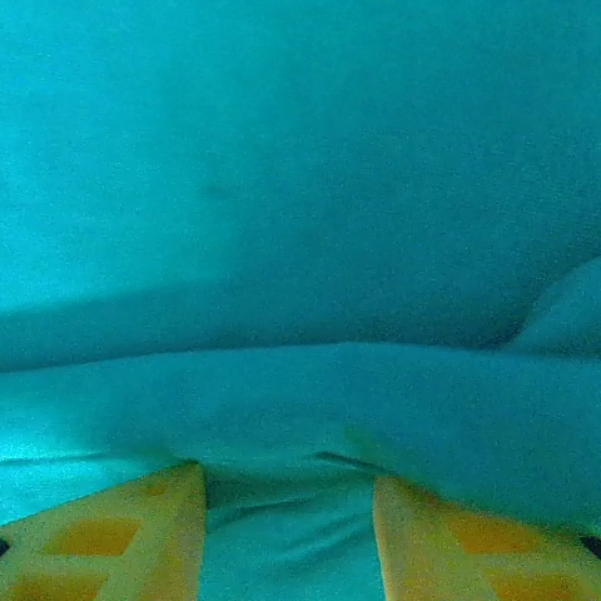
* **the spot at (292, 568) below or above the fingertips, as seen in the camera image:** below
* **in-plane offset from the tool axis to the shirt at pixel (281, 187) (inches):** 0 left, 2 up
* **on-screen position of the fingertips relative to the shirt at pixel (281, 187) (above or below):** below
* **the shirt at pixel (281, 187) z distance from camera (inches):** 3
